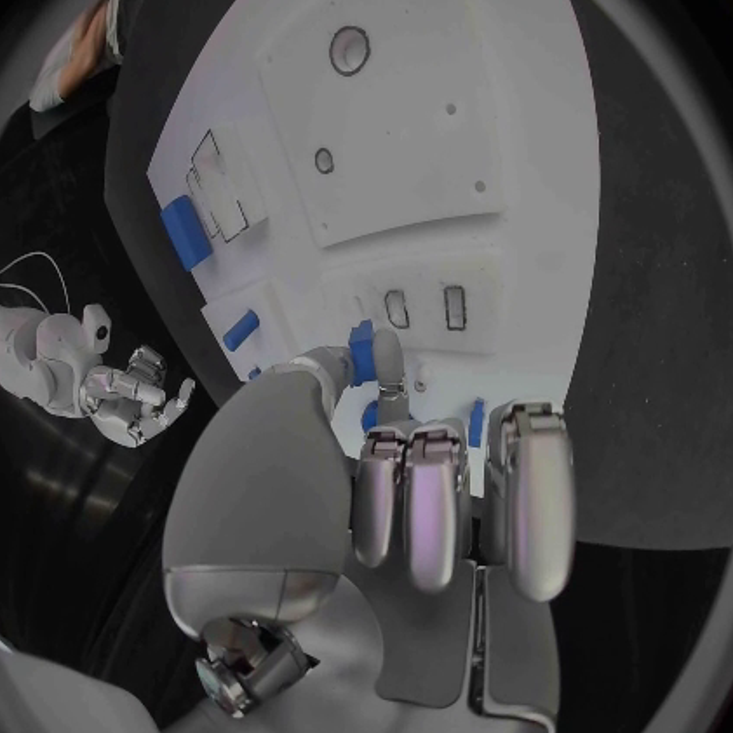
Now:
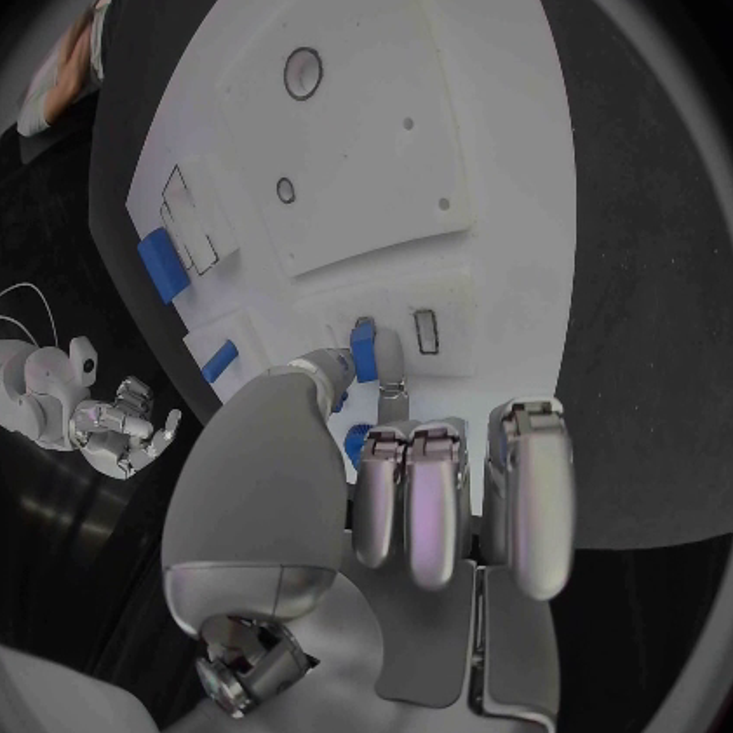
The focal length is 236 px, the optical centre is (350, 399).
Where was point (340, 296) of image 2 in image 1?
[372, 268]
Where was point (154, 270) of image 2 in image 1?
[176, 237]
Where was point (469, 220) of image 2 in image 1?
[501, 204]
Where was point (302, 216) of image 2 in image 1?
[338, 187]
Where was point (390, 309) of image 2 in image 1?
[421, 283]
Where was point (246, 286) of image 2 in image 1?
[273, 255]
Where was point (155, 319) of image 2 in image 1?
[171, 290]
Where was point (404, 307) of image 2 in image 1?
[435, 282]
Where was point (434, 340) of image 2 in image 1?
[462, 316]
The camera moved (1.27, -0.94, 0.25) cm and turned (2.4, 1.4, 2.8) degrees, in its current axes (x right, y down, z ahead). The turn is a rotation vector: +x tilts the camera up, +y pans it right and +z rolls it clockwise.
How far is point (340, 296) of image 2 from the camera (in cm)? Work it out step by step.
Same point in image 1: (372, 268)
Lens distortion: too large to triangulate
Depth ~ 13.5 cm
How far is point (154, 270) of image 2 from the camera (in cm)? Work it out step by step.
Same point in image 1: (176, 237)
Lens distortion: too large to triangulate
Depth ~ 16.3 cm
